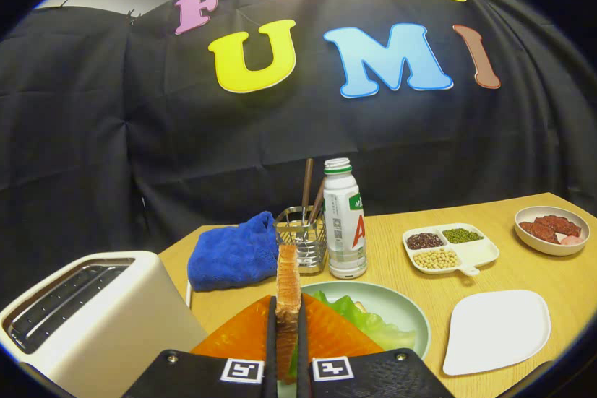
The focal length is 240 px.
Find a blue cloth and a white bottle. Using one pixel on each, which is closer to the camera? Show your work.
Blue cloth: at (233, 252), depth ≈ 40.6 cm
White bottle: at (345, 219), depth ≈ 33.6 cm
Depths: 33.6 < 40.6
Closer: white bottle
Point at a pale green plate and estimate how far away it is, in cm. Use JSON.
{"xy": [397, 306], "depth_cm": 23.9}
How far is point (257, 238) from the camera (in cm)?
43.0
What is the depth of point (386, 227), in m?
0.53
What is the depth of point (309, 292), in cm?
30.6
